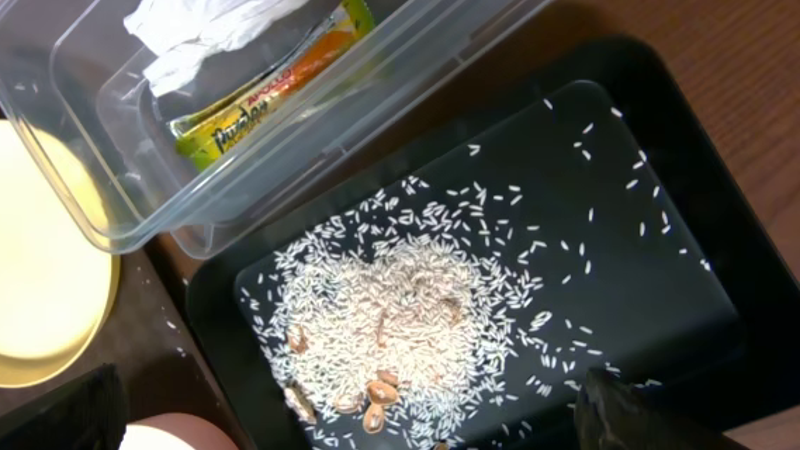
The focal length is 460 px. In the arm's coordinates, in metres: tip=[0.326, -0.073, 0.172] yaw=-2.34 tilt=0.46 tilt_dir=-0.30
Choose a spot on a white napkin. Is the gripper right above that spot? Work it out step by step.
White napkin: at (191, 23)
Going straight down, the gripper lands at: (415, 294)
Gap right in the image ≈ -0.125 m
Gap up in the image ≈ 0.156 m
Image right, in the arm's axes = (cos(yaw), sin(yaw)) = (cos(-2.34), sin(-2.34)) = (-0.696, -0.718)
Image up, in the arm's axes = (-sin(yaw), cos(yaw)) = (0.718, -0.696)
Move = gap right · image right + gap up · image up = -0.125 · (-0.696, -0.718) + 0.156 · (0.718, -0.696) = (0.199, -0.019) m
Target = tip + move = (0.326, -0.073) + (0.199, -0.019) = (0.525, -0.092) m
Length of the move = √(0.199² + (-0.019)²) = 0.200 m
Lined up (within 0.02 m)? 0.200 ≥ 0.02, so no
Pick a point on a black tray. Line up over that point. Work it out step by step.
Black tray: at (717, 353)
Going straight down, the gripper lands at: (415, 294)
Gap right in the image ≈ 0.155 m
Gap up in the image ≈ -0.027 m
Image right, in the arm's axes = (cos(yaw), sin(yaw)) = (cos(-2.34), sin(-2.34)) = (-0.696, -0.718)
Image up, in the arm's axes = (-sin(yaw), cos(yaw)) = (0.718, -0.696)
Move = gap right · image right + gap up · image up = 0.155 · (-0.696, -0.718) + (-0.027) · (0.718, -0.696) = (-0.127, -0.092) m
Target = tip + move = (0.326, -0.073) + (-0.127, -0.092) = (0.199, -0.165) m
Length of the move = √((-0.127)² + (-0.092)²) = 0.157 m
Lined up before moving (within 0.02 m)? 0.157 ≥ 0.02, so no
